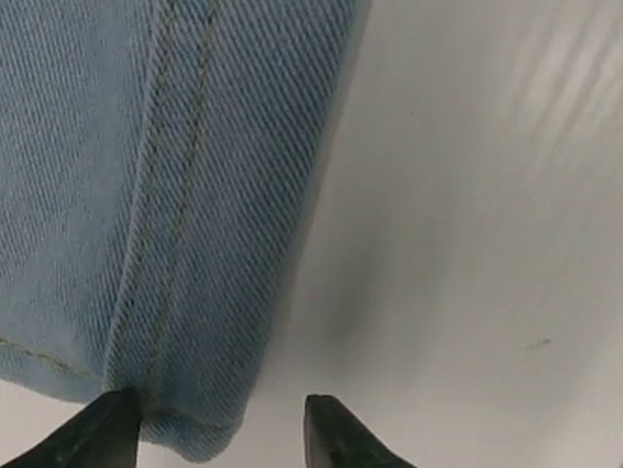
* **depth excess of the spot at (232, 433) over the spot at (390, 221) (centimeters):** 3.1
* **depth at the spot at (509, 184) (centimeters):** 12.9
* **the spot at (169, 332) observed depth (centimeters):** 15.0
* **distance camera to the spot at (322, 133) (centimeters):** 12.7
